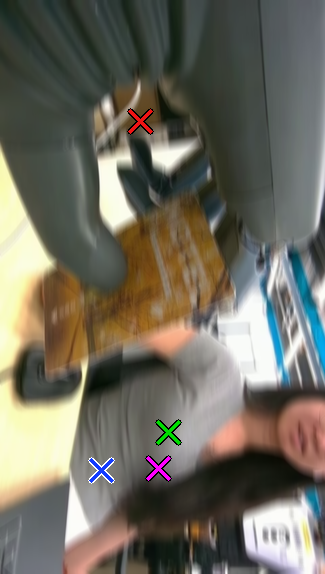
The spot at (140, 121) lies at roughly 77.9 cm from the camera.
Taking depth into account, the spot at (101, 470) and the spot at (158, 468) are 13.0 cm apart.
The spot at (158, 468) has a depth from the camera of 58.9 cm.
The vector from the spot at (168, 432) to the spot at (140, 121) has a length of 76.9 cm.
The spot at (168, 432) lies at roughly 59.6 cm from the camera.
